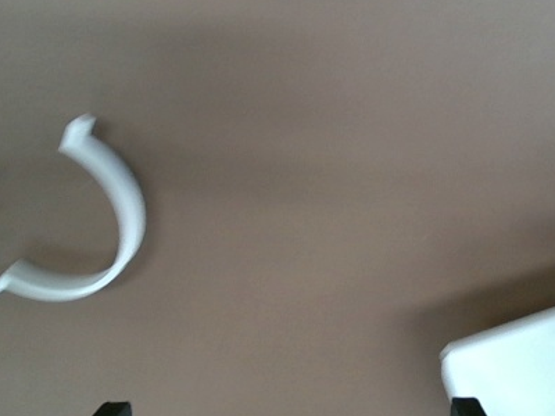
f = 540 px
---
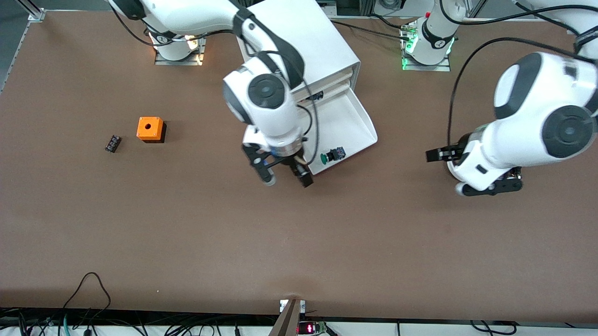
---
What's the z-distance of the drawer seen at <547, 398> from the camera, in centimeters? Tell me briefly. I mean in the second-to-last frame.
Its depth is about 49.5 centimeters.
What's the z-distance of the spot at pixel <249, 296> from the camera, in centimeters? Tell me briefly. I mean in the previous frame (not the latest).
Its depth is about 52.0 centimeters.
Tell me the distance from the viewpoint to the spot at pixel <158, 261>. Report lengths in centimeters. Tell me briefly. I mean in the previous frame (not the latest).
Its depth is about 51.8 centimeters.
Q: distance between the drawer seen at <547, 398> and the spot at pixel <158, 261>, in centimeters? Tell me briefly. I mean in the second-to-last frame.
39.6 centimeters
